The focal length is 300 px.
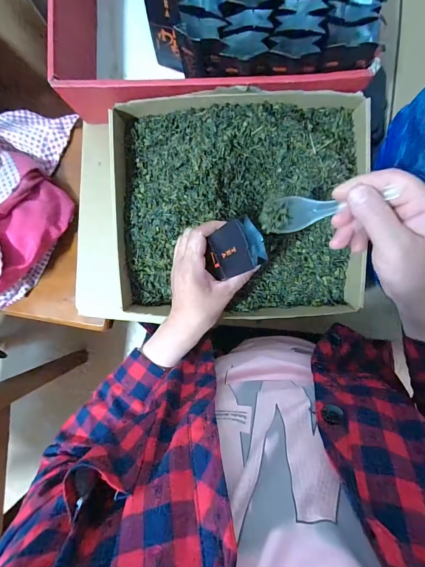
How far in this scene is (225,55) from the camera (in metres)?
0.325

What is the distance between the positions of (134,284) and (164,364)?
136mm

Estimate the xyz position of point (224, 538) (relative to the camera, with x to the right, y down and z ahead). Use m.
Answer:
(0.007, 0.147, 0.173)

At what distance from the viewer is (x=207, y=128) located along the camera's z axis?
38.2 centimetres

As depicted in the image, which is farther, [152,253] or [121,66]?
[121,66]

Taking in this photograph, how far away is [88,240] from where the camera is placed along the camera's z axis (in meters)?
0.489

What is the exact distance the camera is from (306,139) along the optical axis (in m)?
0.370

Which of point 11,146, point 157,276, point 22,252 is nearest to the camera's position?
point 157,276

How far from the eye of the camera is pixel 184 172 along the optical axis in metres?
0.381

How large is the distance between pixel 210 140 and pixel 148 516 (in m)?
0.376

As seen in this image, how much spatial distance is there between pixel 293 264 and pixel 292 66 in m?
0.240

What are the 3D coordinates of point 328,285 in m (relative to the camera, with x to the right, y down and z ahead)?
(0.165, 0.004, 0.427)

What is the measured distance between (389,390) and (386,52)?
1.581ft

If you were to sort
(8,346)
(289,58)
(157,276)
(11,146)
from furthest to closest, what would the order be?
1. (8,346)
2. (11,146)
3. (157,276)
4. (289,58)

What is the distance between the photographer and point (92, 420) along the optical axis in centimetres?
34.5

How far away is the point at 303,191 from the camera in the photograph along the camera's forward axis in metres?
0.405

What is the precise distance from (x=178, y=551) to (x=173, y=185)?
1.166ft

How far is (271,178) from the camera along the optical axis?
0.413m

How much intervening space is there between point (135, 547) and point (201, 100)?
1.494 ft

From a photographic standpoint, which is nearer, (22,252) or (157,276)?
(157,276)

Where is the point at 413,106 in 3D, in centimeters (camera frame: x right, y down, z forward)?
(26.0, -22.8, 38.6)

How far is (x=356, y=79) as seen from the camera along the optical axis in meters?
0.350

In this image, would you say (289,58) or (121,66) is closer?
(289,58)
